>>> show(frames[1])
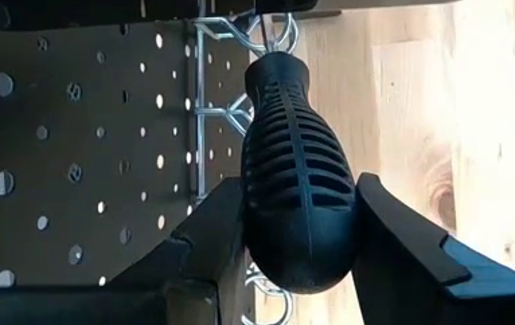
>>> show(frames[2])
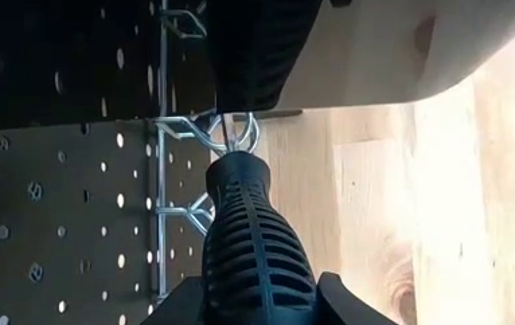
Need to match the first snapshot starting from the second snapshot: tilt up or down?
Down.
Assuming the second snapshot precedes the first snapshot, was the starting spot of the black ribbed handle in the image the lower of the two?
Yes.
